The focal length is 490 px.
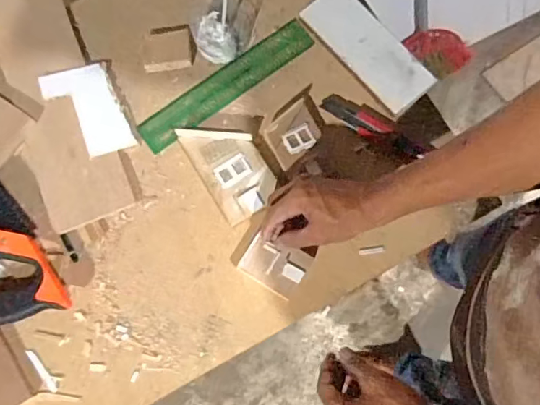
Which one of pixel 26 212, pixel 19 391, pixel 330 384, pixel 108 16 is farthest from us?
pixel 108 16

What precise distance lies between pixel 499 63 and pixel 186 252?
1314 mm

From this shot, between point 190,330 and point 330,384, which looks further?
point 190,330

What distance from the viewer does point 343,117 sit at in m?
0.63

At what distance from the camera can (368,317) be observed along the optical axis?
4.443 ft

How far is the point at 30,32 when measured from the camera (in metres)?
0.67

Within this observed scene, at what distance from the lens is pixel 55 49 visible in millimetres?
668

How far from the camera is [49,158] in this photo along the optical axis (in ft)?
2.05

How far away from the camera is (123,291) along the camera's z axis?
23.31 inches

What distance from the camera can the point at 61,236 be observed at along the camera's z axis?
23.92 inches

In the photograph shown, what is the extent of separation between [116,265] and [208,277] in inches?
4.51

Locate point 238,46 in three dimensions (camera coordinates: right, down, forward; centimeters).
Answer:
(-4.3, -21.3, 67.7)

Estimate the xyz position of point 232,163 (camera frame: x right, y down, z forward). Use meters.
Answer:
(-0.046, -0.048, 0.610)

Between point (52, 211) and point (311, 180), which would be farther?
point (52, 211)

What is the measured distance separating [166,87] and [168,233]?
0.650 feet

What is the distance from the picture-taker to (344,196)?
0.51 m

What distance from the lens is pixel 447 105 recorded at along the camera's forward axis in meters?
1.51

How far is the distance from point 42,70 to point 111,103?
0.339 feet

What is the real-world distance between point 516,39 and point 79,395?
5.219 ft

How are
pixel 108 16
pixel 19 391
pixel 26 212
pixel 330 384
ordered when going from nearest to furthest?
1. pixel 330 384
2. pixel 19 391
3. pixel 26 212
4. pixel 108 16

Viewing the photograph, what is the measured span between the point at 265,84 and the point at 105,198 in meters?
0.25

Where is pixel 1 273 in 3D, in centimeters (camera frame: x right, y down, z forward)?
(-32.4, 8.6, 59.9)
